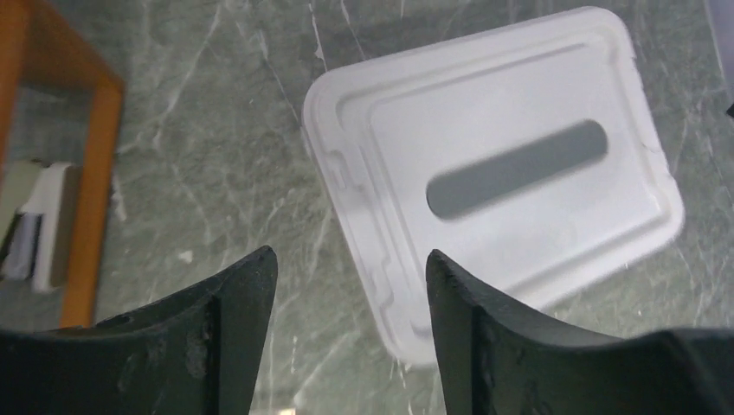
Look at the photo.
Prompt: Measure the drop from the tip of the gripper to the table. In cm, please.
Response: 24.8 cm

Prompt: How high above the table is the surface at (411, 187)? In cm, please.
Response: 15.5 cm

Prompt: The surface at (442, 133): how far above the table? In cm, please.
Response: 15.7 cm

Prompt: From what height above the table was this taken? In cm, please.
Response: 39.5 cm

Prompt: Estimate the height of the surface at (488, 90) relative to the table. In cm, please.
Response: 15.8 cm

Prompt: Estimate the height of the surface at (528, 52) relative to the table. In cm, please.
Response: 15.8 cm

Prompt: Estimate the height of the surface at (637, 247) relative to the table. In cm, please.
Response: 15.5 cm

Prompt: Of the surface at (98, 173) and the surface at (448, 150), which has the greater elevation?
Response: the surface at (448, 150)

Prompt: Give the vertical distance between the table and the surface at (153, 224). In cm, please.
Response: 0.0 cm

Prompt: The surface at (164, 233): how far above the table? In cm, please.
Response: 0.0 cm

